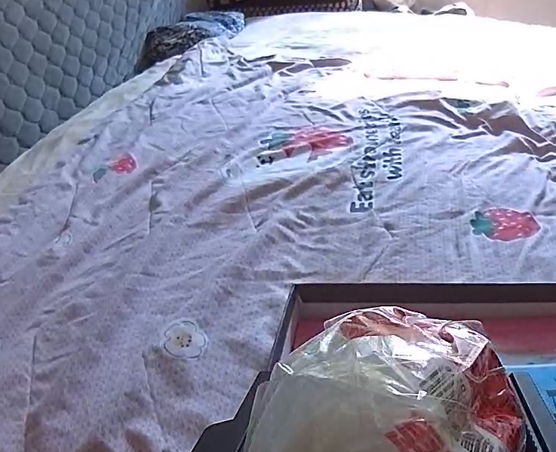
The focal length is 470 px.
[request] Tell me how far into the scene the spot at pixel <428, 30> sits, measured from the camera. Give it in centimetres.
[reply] 119 centimetres
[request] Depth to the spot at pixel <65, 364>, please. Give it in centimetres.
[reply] 32 centimetres
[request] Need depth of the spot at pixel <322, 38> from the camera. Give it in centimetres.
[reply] 116 centimetres
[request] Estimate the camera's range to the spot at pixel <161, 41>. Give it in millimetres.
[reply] 1202 millimetres
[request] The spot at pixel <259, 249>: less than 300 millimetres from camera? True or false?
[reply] false
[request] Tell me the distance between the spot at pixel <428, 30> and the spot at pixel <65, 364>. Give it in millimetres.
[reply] 1227 millimetres
